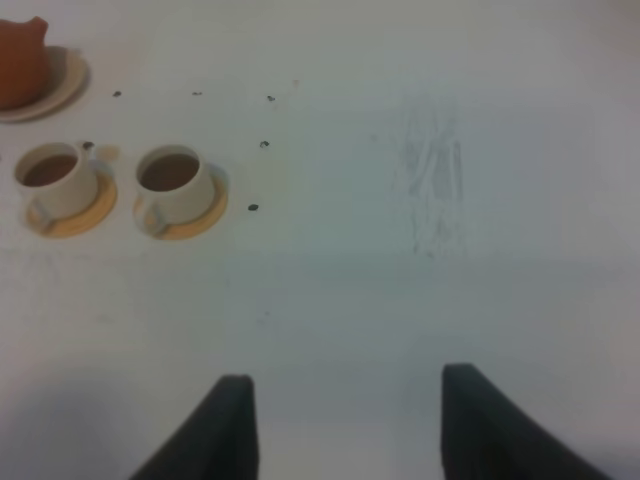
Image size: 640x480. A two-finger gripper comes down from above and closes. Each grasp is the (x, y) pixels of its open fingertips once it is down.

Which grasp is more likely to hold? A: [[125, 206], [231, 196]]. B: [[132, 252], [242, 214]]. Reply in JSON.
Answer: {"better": "A", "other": "slips"}

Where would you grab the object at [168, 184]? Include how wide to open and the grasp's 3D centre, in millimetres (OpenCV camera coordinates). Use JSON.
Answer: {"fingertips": [[121, 218], [226, 180]], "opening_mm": 85, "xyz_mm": [-111, -35, 470]}

